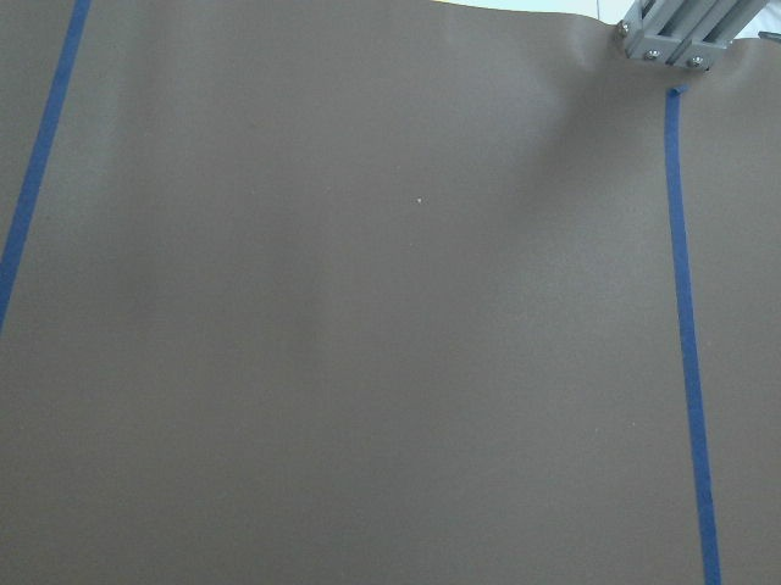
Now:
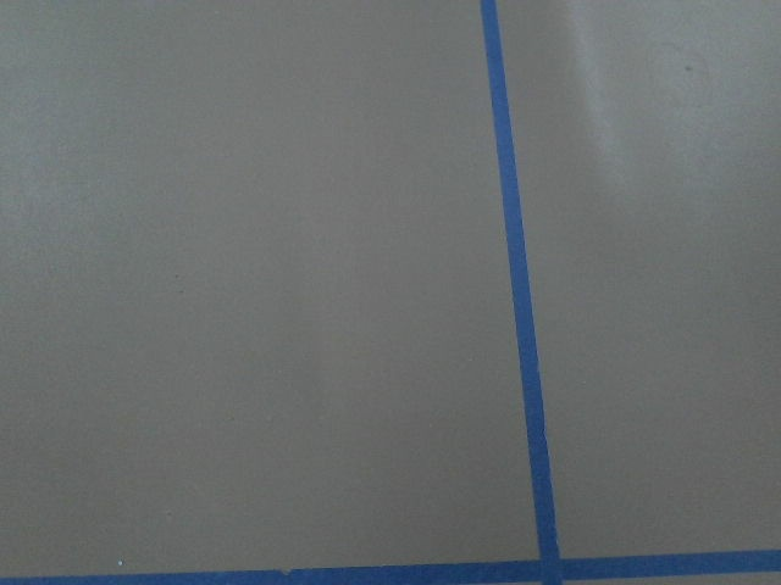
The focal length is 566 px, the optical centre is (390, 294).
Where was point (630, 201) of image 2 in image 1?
[148, 247]
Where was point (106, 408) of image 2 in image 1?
out of view
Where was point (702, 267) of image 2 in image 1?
[195, 325]
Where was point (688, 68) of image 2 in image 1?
[256, 125]
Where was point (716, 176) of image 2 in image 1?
[244, 236]
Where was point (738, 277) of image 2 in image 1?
[228, 341]
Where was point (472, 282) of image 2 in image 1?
out of view
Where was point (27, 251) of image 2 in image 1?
out of view
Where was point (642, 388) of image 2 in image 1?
[88, 441]
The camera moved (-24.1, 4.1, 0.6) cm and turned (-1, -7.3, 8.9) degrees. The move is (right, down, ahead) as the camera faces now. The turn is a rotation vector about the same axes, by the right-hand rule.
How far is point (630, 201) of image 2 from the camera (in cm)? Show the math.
Match in image 1: (148, 247)
Lens distortion: small
Corrected for the turn = (148, 247) rotated by (1, 7.3, -8.9) degrees = (224, 270)
Disparity in x = 224 - 630 = -406 px
Pixels from centre = 224 - 390 = -166 px
Depth = (focal length * move right - pixels from centre * move ahead) / disparity = (566 * (-24.1) - (-166) * 0.6) / (-406) = (-13640.6 - (-99.6)) / (-406) = -13541 / (-406) = 33.4 cm
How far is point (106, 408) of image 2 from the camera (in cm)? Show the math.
Match in image 1: out of view, so can't triangulate
Depth by eye ~ 32.2 cm
